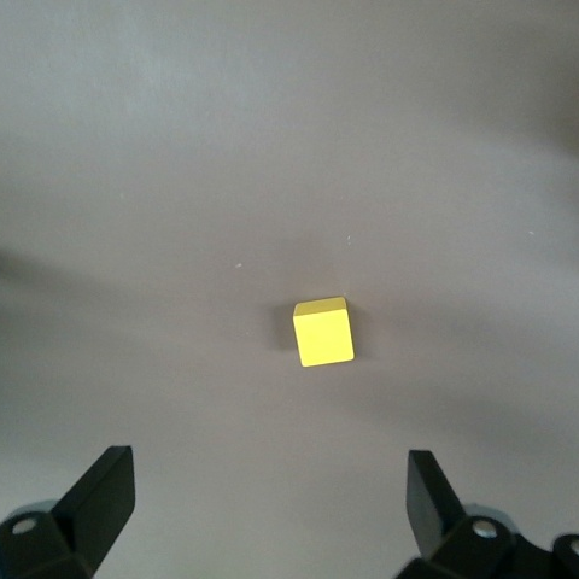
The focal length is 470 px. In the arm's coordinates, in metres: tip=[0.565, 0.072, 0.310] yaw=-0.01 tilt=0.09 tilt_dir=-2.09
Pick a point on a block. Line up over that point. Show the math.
Block: pixel (323, 333)
Where the gripper would land: (306, 289)
Error right in the image: about 0.017 m
Error up in the image: about -0.032 m
Image right, in the arm's axes = (cos(yaw), sin(yaw)) = (cos(-0.01), sin(-0.01)) = (1.000, -0.010)
Image up, in the arm's axes = (-sin(yaw), cos(yaw)) = (0.010, 1.000)
Move = error right * image right + error up * image up = 0.017 * (1.000, -0.010) + (-0.032) * (0.010, 1.000) = (0.017, -0.032) m
Target = tip + move = (0.565, 0.072) + (0.017, -0.032) = (0.582, 0.040) m
Distance to move = sqrt(0.017^2 + (-0.032)^2) = 0.036 m
Lined up already (within 0.02 m)? 0.036 >= 0.02, so no
